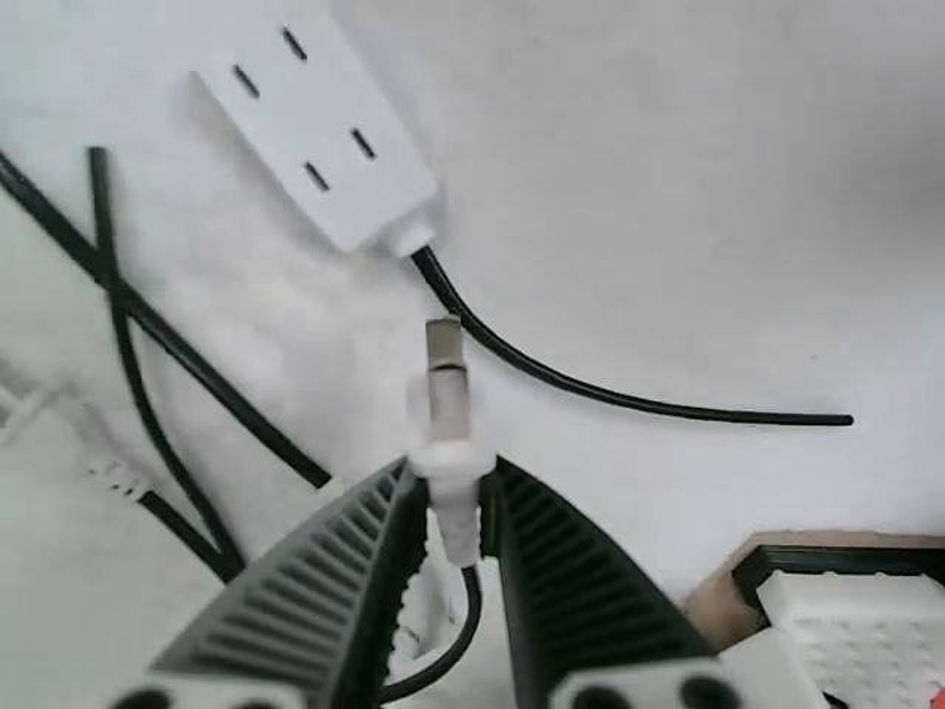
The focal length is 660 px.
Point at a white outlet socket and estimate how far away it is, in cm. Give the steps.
Pixel: (318, 126)
Edges: (261, 160), (377, 84)
Size in the image = sqrt((377 - 261)**2 + (160 - 84)**2) = 139 px
Actual size ~ 2.8 cm
Depth = focal length * actual size / size in the image = 660 * 2.8 / 139 = 13.3 cm
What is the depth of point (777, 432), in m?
0.184
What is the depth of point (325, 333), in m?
0.174
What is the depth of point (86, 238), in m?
0.165
